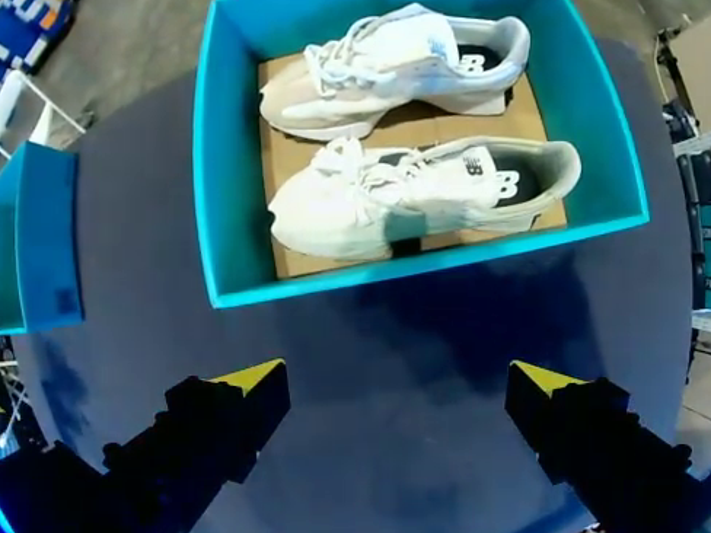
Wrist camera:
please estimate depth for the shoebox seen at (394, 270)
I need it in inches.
It's roughly 7.7 inches from the lens.
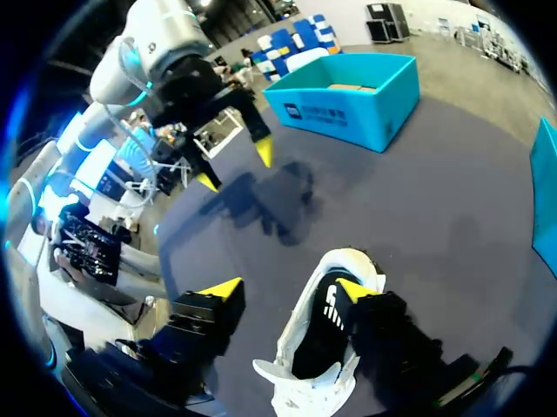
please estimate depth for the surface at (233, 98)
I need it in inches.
It's roughly 6.8 inches from the lens.
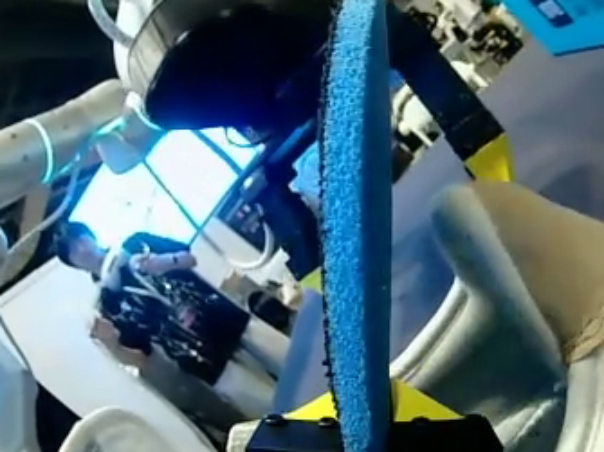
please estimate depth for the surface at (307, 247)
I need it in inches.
It's roughly 7.6 inches from the lens.
